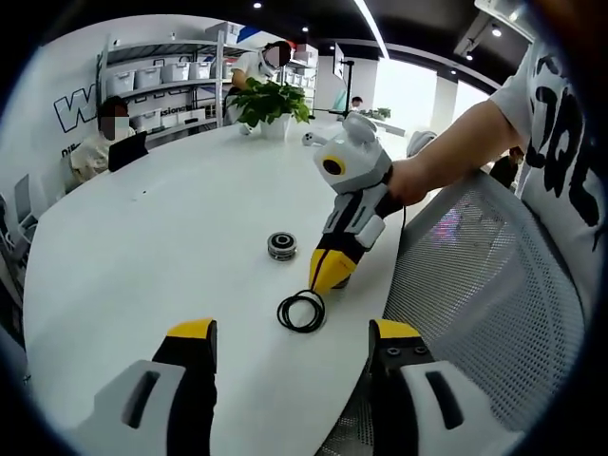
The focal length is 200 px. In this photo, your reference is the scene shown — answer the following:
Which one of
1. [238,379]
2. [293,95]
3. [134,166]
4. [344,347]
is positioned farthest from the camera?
[293,95]

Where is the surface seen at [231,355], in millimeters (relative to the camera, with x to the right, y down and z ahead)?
(-70, 124, 164)

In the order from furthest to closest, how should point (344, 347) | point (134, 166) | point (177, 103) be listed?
point (177, 103) > point (134, 166) > point (344, 347)

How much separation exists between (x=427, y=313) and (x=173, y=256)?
1.169 ft

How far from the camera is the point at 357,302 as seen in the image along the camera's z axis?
229 mm

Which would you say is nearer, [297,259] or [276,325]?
[276,325]

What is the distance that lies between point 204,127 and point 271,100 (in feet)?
6.93

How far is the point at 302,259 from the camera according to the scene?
0.28 meters

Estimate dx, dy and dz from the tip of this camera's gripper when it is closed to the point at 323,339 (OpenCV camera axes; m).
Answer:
(0.019, 0.055, 0.074)

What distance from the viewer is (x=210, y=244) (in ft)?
0.94

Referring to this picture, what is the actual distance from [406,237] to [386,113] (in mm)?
4055

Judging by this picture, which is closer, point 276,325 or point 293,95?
point 276,325

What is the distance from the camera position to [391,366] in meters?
0.06

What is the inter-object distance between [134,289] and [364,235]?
0.997 ft

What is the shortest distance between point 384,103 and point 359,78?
94.5 centimetres

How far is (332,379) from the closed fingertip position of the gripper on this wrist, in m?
0.10

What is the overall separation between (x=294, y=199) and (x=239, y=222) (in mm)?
128

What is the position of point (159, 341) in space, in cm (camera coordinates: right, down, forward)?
(-15.8, 12.2, 15.6)

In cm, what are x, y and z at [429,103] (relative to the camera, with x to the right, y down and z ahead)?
(312.8, -313.0, 341.7)

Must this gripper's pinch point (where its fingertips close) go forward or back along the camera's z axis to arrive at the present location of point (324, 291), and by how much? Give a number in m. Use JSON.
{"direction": "forward", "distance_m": 0.080}

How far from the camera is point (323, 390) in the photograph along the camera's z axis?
144 mm

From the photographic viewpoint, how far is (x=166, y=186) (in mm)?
437

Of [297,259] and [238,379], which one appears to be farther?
[297,259]

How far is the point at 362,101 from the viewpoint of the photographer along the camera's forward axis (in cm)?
393.5

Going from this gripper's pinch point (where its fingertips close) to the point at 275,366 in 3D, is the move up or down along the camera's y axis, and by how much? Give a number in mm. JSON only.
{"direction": "down", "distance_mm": 72}

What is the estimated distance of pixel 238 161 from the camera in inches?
22.98

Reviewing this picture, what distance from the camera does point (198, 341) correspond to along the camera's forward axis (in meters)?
0.08
